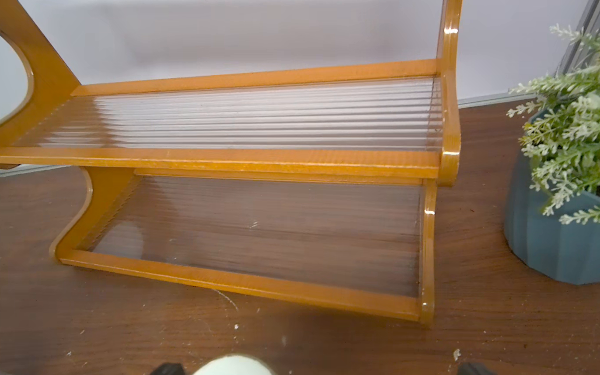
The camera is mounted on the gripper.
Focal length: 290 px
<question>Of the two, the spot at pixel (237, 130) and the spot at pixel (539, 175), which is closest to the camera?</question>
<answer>spot at pixel (539, 175)</answer>
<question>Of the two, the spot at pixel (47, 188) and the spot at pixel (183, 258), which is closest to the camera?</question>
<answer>spot at pixel (183, 258)</answer>
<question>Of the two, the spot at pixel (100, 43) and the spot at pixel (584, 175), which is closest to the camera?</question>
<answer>spot at pixel (584, 175)</answer>
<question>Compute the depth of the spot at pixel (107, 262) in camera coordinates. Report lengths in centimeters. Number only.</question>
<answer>39.2</answer>
